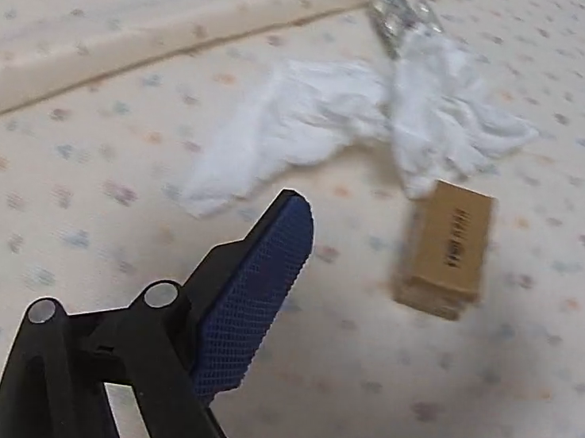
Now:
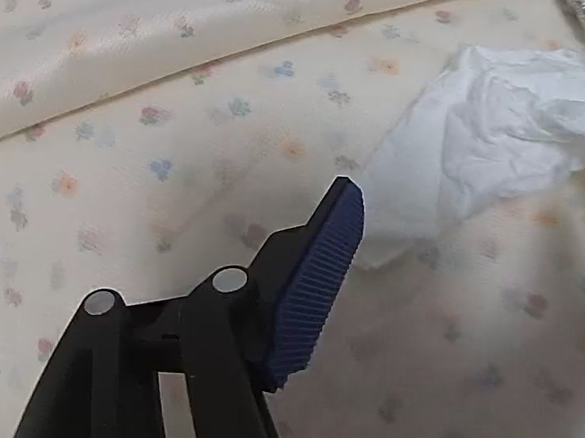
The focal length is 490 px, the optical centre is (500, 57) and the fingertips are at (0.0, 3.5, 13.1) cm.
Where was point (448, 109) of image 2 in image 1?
[262, 105]
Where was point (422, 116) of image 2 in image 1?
[245, 111]
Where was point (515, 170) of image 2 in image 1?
[302, 146]
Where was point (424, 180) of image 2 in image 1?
[241, 155]
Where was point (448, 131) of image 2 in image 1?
[261, 120]
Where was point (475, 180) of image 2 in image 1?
[275, 153]
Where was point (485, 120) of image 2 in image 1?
[282, 110]
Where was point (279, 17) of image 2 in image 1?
[148, 41]
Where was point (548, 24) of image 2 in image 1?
[361, 43]
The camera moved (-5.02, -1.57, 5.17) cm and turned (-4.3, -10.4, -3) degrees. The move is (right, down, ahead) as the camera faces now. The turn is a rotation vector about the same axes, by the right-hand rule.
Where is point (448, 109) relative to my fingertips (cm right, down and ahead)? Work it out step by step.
In image 1: (262, 105)
Lens distortion: too large to triangulate
Depth ≈ 15.5 cm
Right of the camera = (x - centre x) * depth / focal length = (448 - 500) * 15.5 / 490 = -1.6 cm
Down from the camera = (y - centre y) * depth / focal length = (109 - 57) * 15.5 / 490 = 1.6 cm
From the fingertips = (right, down, depth) - fingertips = (-1.6, 1.6, 15.5) - (0.0, 3.5, 13.1) = (-1.6, -1.9, 2.4) cm
If I closed now, would that point be between the fingertips? no
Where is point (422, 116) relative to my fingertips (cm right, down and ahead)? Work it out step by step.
In image 1: (245, 111)
Lens distortion: too large to triangulate
Depth ≈ 15.7 cm
Right of the camera = (x - centre x) * depth / focal length = (422 - 500) * 15.7 / 490 = -2.5 cm
Down from the camera = (y - centre y) * depth / focal length = (116 - 57) * 15.7 / 490 = 1.9 cm
From the fingertips = (right, down, depth) - fingertips = (-2.5, 1.9, 15.7) - (0.0, 3.5, 13.1) = (-2.5, -1.6, 2.6) cm
If I closed now, would that point be between the fingertips? no
